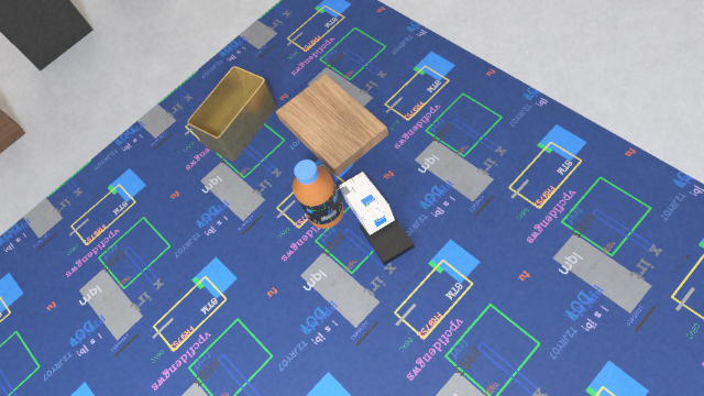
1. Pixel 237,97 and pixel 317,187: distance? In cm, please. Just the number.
30.6
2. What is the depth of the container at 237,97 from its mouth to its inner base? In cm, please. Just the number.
6.6
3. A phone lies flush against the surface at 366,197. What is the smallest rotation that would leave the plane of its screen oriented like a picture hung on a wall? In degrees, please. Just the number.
76
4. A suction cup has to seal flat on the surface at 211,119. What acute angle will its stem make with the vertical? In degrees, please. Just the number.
90
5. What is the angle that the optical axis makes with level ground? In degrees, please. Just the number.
61
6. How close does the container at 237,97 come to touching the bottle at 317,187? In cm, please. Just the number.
15.8
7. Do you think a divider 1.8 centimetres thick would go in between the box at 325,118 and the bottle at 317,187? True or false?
True
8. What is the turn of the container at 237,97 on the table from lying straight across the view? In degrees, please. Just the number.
57
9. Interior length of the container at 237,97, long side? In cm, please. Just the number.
12.3
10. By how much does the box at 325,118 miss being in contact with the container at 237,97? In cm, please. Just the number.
2.0
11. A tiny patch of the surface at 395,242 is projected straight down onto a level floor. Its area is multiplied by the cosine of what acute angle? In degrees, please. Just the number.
0
